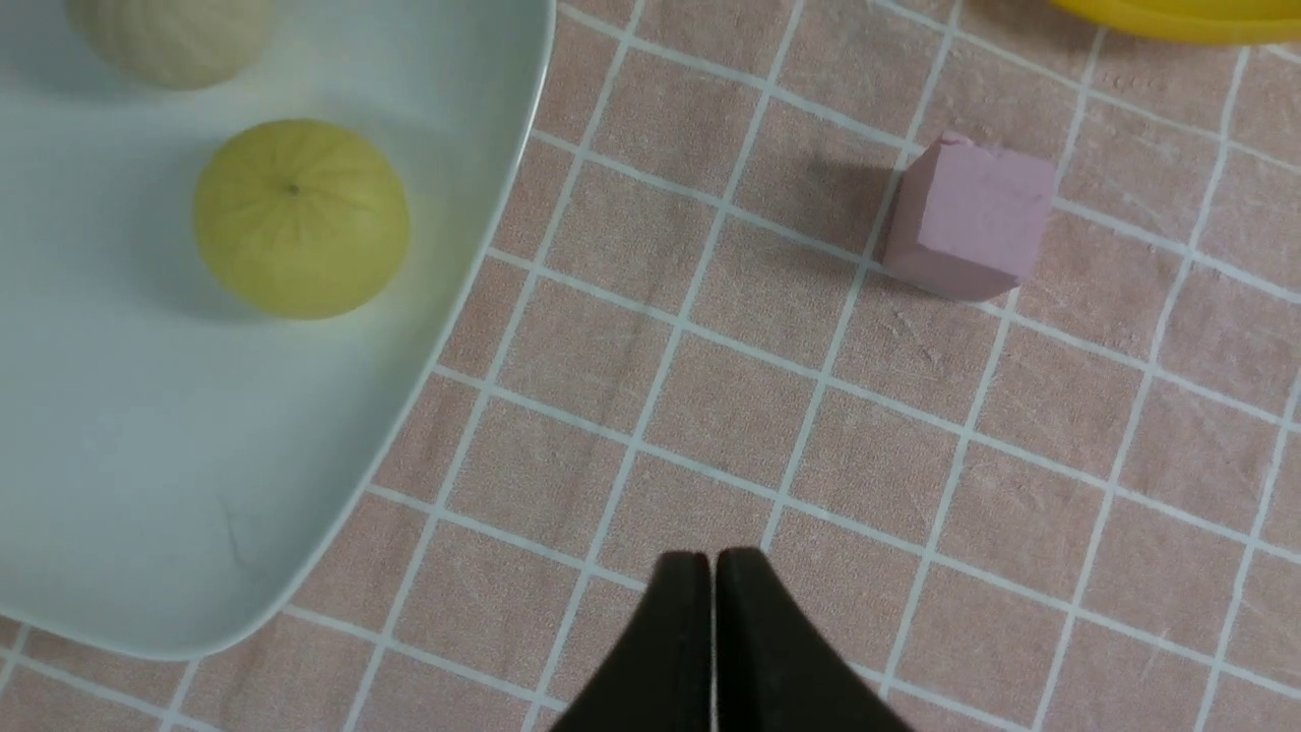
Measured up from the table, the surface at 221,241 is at four centimetres.
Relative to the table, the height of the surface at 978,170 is three centimetres.
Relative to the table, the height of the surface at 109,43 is four centimetres.
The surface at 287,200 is five centimetres above the table.
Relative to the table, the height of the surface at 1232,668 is zero centimetres.
